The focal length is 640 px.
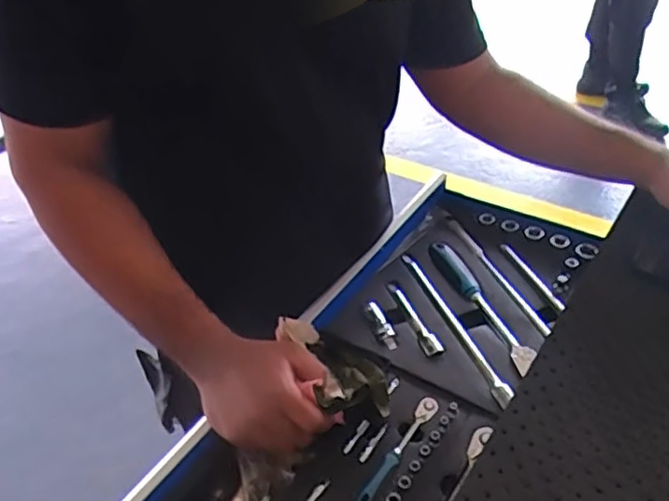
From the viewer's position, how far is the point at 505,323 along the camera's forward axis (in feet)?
2.319

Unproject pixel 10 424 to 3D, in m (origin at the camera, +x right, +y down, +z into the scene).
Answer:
(-0.948, 0.512, 1.882)

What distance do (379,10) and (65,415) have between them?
66.57 inches

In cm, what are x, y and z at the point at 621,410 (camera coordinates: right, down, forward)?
(23.2, 13.0, 51.8)

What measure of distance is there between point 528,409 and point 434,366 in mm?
154

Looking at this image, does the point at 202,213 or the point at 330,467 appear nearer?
the point at 330,467

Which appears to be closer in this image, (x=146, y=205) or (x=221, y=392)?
(x=221, y=392)

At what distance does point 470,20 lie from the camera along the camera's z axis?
723mm

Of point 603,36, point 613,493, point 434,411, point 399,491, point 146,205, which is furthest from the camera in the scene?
point 603,36

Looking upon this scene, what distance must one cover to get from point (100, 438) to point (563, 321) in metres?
1.596

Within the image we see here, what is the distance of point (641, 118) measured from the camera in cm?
242.5

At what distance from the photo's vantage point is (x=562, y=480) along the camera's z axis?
47.6cm

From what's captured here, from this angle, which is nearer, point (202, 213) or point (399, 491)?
point (399, 491)

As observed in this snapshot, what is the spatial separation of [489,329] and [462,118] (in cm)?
24.5

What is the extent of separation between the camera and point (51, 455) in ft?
5.958

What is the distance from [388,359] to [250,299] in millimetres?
261

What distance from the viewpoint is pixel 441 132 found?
99.46 inches

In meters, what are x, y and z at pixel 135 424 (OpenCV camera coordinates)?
(-0.573, 0.502, 1.846)

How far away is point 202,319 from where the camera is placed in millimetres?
623

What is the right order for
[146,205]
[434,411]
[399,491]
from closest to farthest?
[399,491] < [434,411] < [146,205]

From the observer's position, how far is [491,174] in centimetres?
236.5

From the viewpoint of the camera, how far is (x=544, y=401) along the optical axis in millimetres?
533

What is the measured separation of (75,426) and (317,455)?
1479 mm
